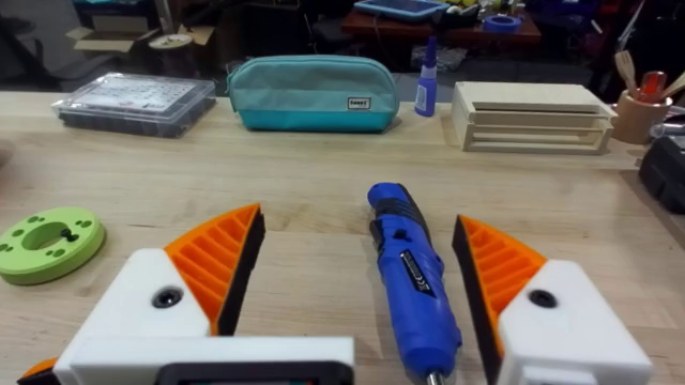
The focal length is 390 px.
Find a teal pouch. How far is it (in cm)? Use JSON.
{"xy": [311, 95], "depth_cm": 55.7}
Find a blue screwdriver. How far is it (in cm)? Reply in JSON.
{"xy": [412, 272], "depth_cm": 31.1}
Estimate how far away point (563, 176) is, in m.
0.48
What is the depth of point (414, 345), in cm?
26.5
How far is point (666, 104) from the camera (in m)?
0.52
